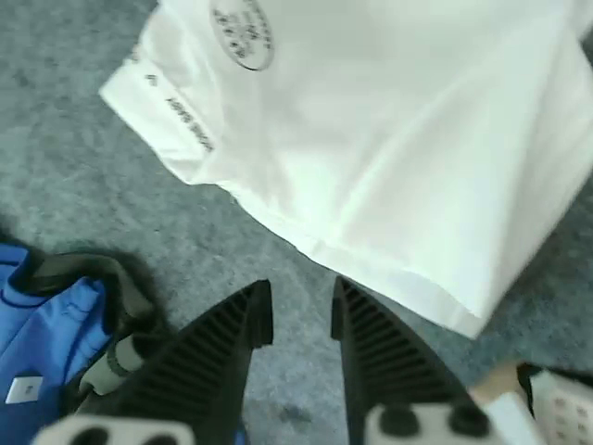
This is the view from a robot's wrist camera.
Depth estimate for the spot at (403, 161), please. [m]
0.198 meters
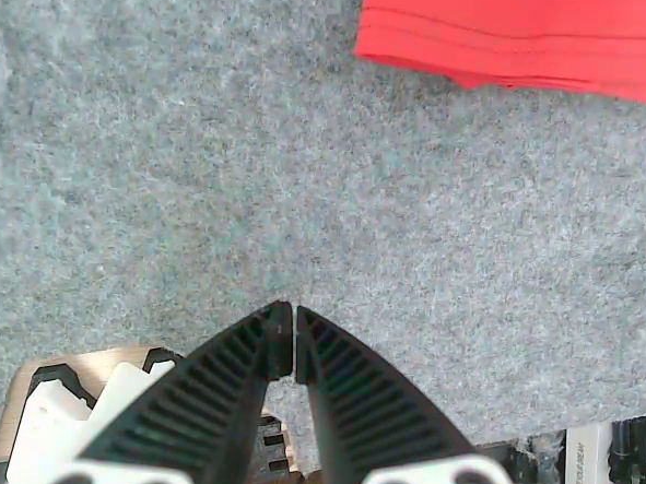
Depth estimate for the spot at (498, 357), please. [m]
0.268 meters
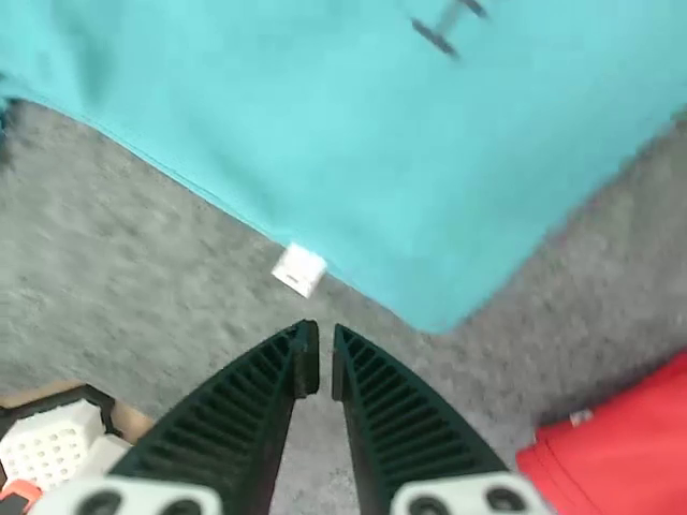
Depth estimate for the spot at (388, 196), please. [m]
0.185 meters
